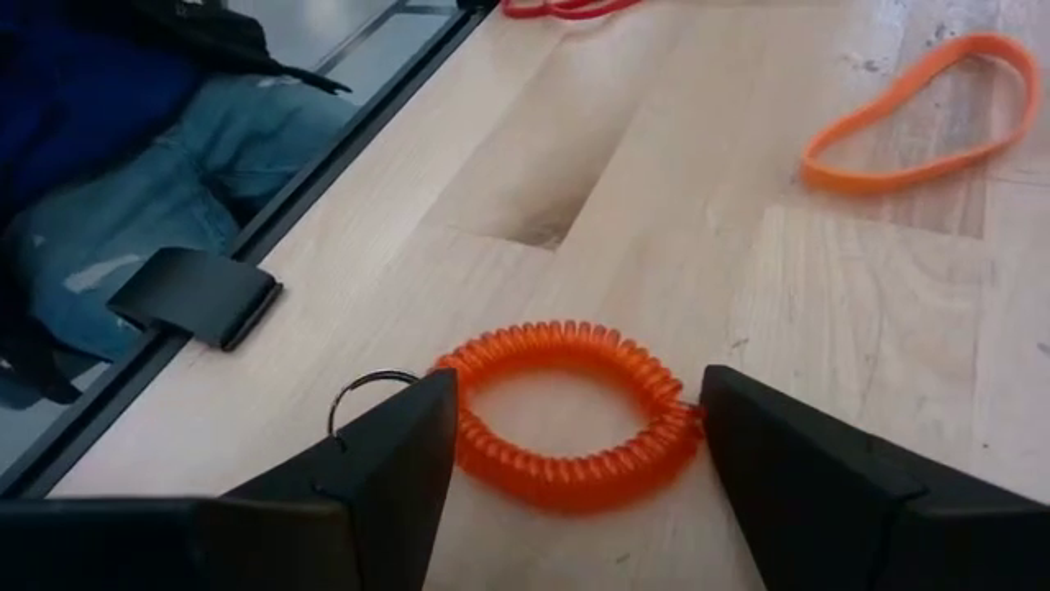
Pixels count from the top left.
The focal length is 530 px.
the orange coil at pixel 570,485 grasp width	4 cm.
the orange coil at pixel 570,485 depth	9 cm.
